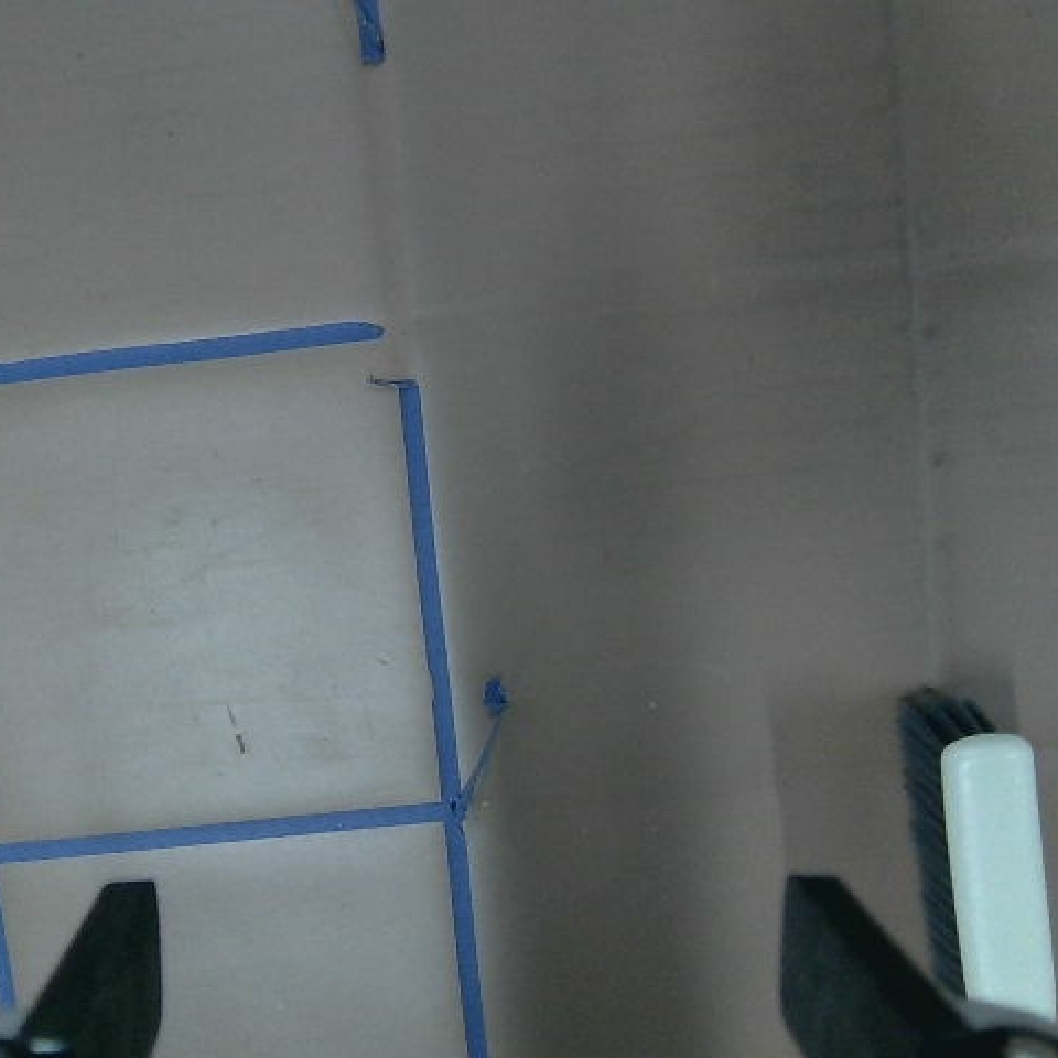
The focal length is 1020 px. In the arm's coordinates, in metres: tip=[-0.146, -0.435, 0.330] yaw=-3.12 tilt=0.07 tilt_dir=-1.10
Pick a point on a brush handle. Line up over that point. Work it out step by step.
Brush handle: at (990, 770)
Spot straight below the gripper: (454, 616)
Gap right in the image ≈ 0.230 m
Gap up in the image ≈ -0.064 m
Image right, in the arm's axes = (cos(yaw), sin(yaw)) = (cos(-3.12), sin(-3.12)) = (-1.000, -0.022)
Image up, in the arm's axes = (-sin(yaw), cos(yaw)) = (0.022, -1.000)
Move = gap right × image right + gap up × image up = 0.230 × (-1.000, -0.022) + (-0.064) × (0.022, -1.000) = (-0.231, 0.059) m
Target = tip + move = (-0.146, -0.435) + (-0.231, 0.059) = (-0.377, -0.376) m
Distance to move = √((-0.231)² + 0.059²) = 0.238 m
Already lined up (within 0.02 m)? 0.238 ≥ 0.02, so no
